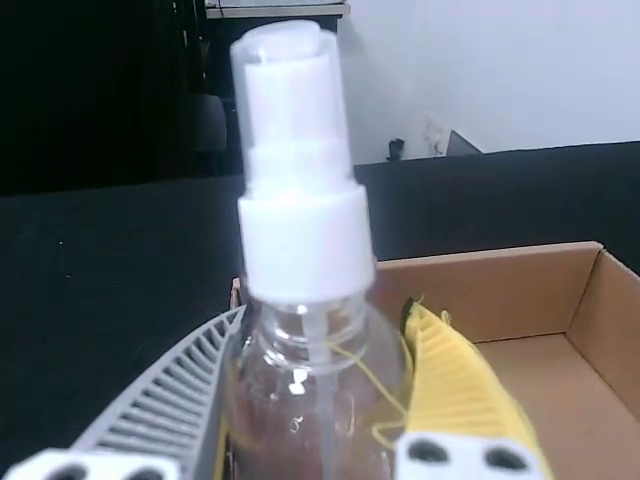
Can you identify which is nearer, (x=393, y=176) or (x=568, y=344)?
(x=568, y=344)

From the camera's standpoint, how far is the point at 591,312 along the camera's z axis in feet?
0.64

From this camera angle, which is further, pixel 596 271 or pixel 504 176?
pixel 504 176

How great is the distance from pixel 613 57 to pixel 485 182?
64.2cm

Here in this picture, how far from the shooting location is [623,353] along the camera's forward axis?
7.11 inches

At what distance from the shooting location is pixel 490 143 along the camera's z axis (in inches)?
47.54

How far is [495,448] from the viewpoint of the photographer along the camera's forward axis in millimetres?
74

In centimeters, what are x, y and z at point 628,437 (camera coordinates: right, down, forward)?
(13.0, 8.3, 18.4)

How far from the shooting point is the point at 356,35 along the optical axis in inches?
64.05

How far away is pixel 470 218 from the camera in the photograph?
1.085ft

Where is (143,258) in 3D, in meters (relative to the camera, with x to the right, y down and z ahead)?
(-0.102, 0.015, 0.283)

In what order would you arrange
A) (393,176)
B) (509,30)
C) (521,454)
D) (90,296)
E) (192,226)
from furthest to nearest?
(509,30), (393,176), (192,226), (90,296), (521,454)

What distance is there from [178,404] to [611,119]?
967mm

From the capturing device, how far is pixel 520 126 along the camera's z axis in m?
1.08

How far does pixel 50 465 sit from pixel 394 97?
1732 mm

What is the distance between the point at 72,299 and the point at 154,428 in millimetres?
199

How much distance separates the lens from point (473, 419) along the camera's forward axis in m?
0.08
